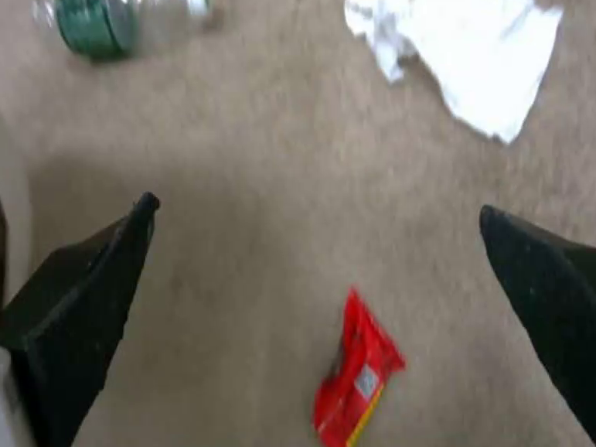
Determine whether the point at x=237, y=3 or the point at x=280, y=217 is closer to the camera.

The nearer one is the point at x=280, y=217.

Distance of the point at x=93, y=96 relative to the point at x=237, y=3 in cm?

Approximately 15.8 cm.

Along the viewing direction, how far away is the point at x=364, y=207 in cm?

Roughly 27.2 cm.

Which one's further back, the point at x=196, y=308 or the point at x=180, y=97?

Probably the point at x=180, y=97.

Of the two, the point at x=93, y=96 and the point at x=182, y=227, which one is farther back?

The point at x=93, y=96, it's more distant.

